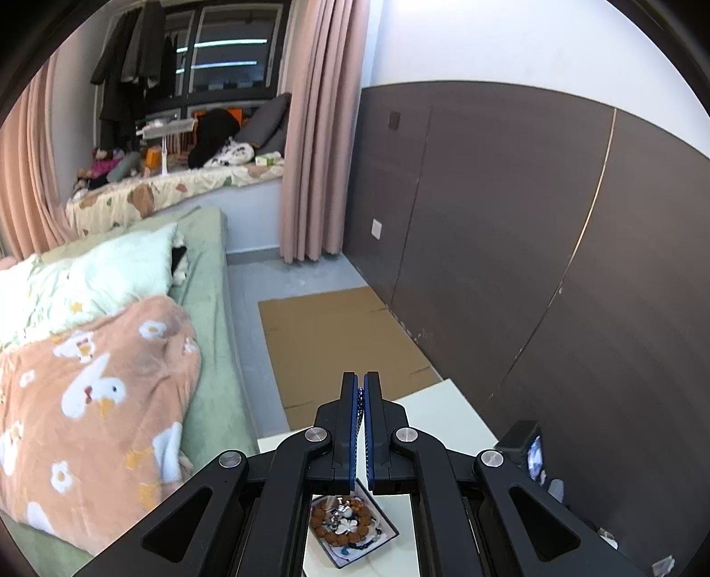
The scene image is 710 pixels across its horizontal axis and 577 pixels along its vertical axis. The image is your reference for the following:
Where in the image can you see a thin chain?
[359,418]

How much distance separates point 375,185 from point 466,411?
128.8cm

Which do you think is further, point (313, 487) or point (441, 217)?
point (441, 217)

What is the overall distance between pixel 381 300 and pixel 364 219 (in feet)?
1.655

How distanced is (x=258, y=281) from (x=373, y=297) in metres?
0.715

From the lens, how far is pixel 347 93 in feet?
4.314

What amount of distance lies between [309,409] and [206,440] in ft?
1.987

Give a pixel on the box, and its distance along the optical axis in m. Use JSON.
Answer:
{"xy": [356, 530], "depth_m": 0.296}

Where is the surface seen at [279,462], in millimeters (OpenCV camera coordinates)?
(-20, 46, 61)

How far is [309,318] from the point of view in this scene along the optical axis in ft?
4.629

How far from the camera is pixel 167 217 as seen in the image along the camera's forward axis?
1.263 metres

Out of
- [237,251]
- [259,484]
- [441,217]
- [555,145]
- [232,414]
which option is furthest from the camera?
[237,251]

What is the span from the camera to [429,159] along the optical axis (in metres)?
1.052

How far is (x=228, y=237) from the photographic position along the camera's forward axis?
5.385ft

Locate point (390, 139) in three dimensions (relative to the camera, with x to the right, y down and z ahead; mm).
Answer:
(180, -778, 1278)

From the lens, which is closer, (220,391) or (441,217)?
(220,391)

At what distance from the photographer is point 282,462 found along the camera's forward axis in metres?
0.061

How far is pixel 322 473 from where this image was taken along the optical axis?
64 millimetres

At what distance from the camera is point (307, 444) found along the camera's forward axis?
0.070 m
